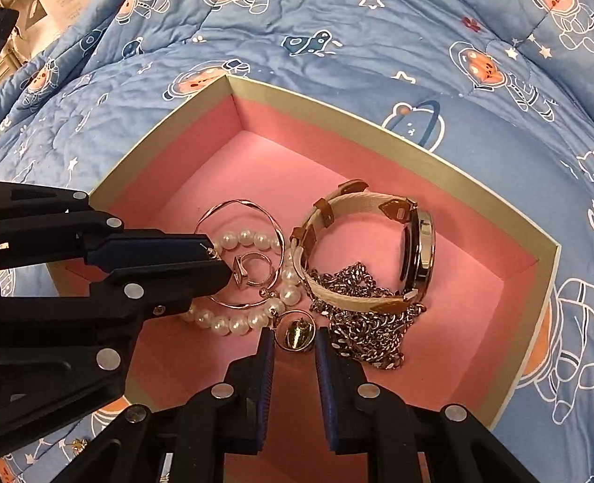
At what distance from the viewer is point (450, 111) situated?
5.99 inches

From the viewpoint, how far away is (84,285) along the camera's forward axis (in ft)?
0.389

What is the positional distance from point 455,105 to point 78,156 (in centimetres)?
31.4

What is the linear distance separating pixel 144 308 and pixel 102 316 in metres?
0.018

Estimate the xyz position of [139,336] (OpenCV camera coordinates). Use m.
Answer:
(-0.087, 0.051, 0.135)

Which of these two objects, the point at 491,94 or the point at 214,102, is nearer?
the point at 214,102

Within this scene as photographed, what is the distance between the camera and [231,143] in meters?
0.186

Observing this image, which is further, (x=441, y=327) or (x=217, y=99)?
(x=217, y=99)

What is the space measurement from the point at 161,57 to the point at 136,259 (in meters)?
0.287

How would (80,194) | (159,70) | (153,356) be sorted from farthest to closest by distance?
(159,70)
(153,356)
(80,194)

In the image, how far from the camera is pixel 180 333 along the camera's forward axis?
134 mm

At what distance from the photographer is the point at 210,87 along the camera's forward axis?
147mm

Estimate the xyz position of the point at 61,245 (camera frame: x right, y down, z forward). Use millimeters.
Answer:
(-97, 0, 90)

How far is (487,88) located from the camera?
0.633 ft

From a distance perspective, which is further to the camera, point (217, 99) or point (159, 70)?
point (159, 70)

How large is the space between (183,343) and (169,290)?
0.048m

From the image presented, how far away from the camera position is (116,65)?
29.1 centimetres

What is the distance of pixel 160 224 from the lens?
0.164 metres

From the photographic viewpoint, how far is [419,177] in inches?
4.83

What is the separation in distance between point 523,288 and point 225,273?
138 mm

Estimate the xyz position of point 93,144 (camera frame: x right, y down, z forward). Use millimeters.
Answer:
(-188, -95, 210)

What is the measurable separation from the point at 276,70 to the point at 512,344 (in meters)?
0.251

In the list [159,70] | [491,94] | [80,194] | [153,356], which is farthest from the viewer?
[159,70]
